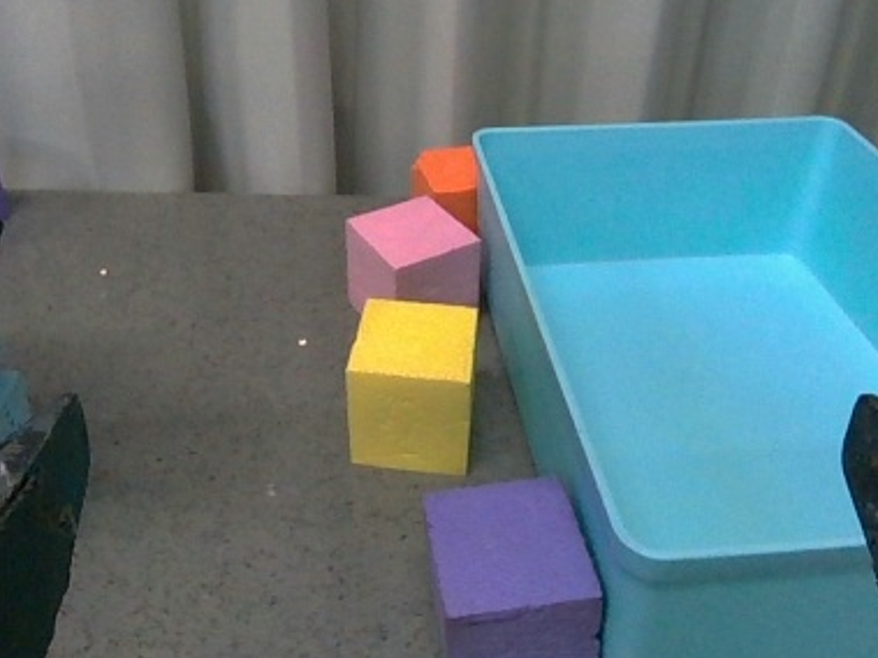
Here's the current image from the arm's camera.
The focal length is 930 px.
The lateral shift required before the jaws line up with the purple cube at column 517, row 589 is 4.5 cm right.
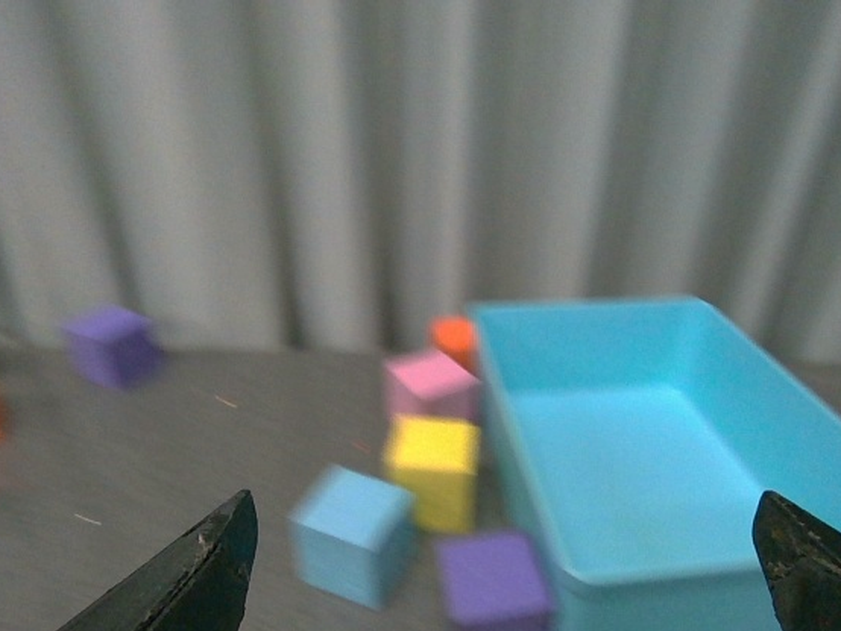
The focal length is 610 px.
The lateral shift required before the jaws line up with the purple cube at column 495, row 590 is 2.1 cm right.
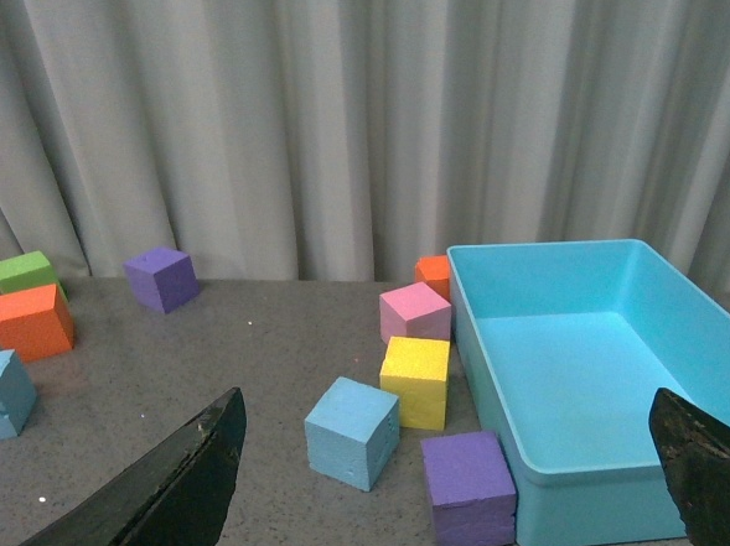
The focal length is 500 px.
The lateral shift required before the jaws line up with the purple cube at column 466, row 473 is 4.1 cm right.
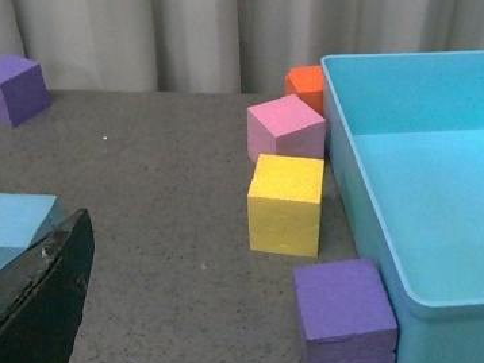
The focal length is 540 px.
The lateral shift required before the jaws line up with the purple cube at column 349, row 332 is 4.8 cm right.
